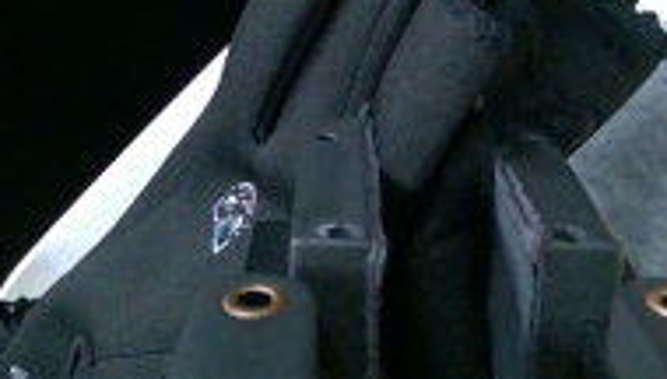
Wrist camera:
how much further back is the surface at x=286, y=142 compared to the surface at x=370, y=131
A. 2.4 cm B. 0.6 cm C. 1.2 cm
A
How far is the surface at x=486, y=212 from where the picture was taken?
A. 68.9 cm B. 9.1 cm C. 17.9 cm D. 35.1 cm
B
What depth would a depth sensor at the camera report for the surface at x=19, y=114?
A. 72.0 cm B. 105.4 cm C. 154.4 cm
A
